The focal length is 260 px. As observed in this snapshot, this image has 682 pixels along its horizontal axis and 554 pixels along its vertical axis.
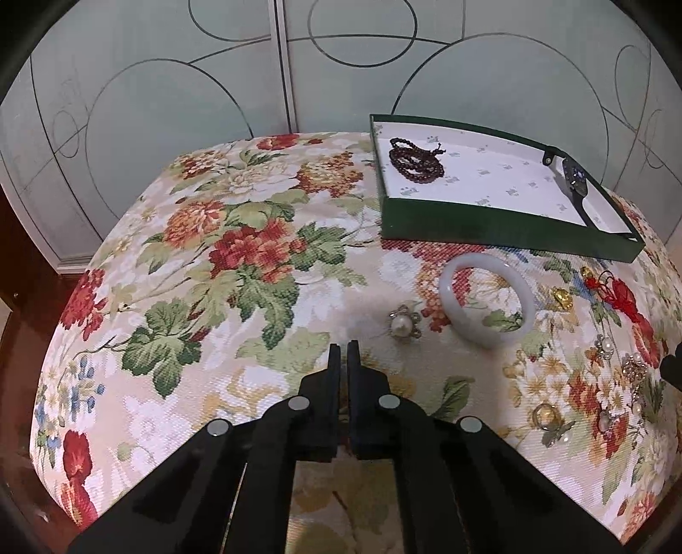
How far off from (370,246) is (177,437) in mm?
170

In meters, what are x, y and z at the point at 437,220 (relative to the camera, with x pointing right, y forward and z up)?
(0.062, 0.162, 0.044)

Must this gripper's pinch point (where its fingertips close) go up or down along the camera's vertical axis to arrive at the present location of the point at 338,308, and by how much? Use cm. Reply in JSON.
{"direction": "up", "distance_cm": 2.2}

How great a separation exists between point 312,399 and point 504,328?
0.121 meters

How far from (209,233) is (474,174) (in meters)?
0.274

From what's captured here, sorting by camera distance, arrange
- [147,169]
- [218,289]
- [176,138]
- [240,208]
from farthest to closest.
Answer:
1. [147,169]
2. [176,138]
3. [240,208]
4. [218,289]

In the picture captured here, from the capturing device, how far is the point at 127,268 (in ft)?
0.588

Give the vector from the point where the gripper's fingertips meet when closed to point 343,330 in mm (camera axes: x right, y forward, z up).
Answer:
(0, 9, 11)

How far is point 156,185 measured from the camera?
0.892 feet

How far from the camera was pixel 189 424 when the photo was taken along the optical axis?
0.350 ft

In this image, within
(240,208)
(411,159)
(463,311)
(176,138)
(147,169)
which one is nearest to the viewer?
(463,311)

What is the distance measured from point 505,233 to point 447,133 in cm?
20.5

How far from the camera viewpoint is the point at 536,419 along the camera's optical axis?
0.100 metres

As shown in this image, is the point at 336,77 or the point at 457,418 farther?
the point at 336,77

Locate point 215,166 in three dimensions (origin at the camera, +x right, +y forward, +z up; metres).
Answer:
(-0.167, 0.283, 0.155)

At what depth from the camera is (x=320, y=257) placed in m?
0.174

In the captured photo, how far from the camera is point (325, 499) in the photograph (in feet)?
0.286

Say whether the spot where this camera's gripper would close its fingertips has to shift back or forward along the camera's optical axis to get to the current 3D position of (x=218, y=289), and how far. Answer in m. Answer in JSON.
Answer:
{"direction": "forward", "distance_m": 0.030}

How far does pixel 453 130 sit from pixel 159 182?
40.7 cm

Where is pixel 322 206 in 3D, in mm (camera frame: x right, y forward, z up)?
(-18, 209, 66)

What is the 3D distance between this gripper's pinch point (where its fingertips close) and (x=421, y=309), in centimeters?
5.2

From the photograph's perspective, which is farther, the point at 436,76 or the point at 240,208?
the point at 436,76

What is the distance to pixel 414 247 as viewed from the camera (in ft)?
0.580

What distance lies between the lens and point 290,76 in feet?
0.941

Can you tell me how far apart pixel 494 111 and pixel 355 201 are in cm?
31.8

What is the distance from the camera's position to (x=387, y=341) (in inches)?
5.31
